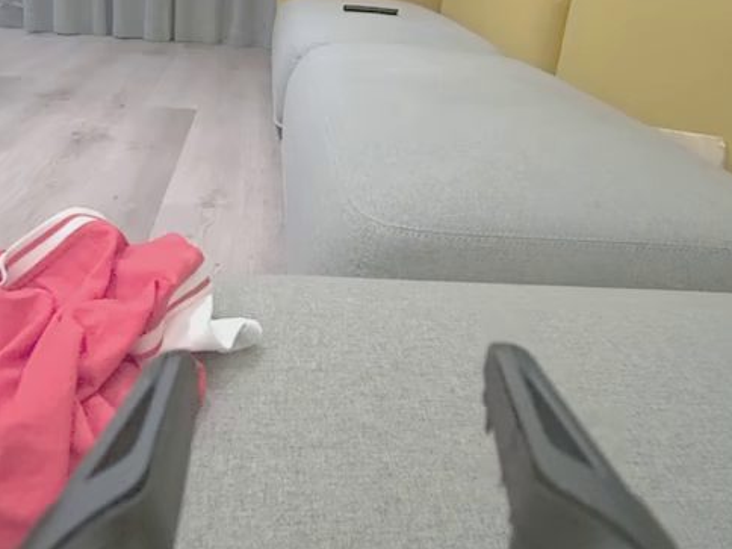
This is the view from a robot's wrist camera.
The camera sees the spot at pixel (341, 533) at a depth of twenty-eight centimetres.
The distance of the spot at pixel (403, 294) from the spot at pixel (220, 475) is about twenty-two centimetres.
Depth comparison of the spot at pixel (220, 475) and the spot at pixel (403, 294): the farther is the spot at pixel (403, 294).
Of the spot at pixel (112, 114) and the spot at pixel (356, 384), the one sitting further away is the spot at pixel (112, 114).
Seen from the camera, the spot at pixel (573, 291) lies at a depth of fifty-three centimetres.
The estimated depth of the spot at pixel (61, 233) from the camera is thirty-eight centimetres.
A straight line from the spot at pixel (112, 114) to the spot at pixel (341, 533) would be two hundred twenty-two centimetres long.
